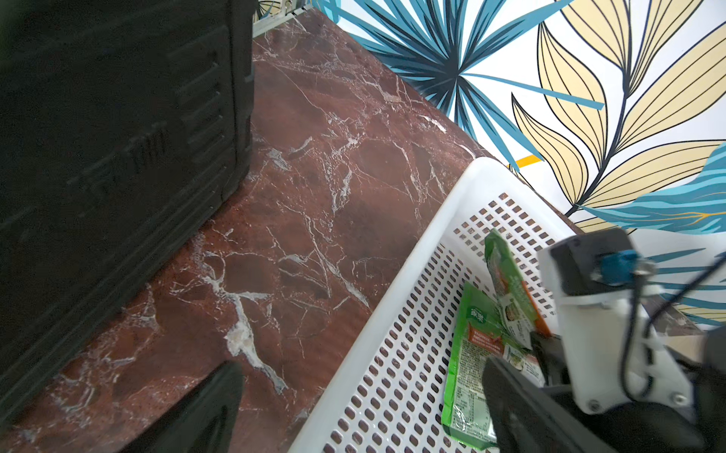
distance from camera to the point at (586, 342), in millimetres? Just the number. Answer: 160
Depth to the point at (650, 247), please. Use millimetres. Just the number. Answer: 505
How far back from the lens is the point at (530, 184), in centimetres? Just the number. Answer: 52.2
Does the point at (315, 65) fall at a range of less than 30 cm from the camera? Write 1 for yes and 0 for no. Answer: 0
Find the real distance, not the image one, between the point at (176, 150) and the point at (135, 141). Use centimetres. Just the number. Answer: 2.7
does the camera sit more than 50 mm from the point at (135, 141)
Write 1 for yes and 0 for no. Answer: 1
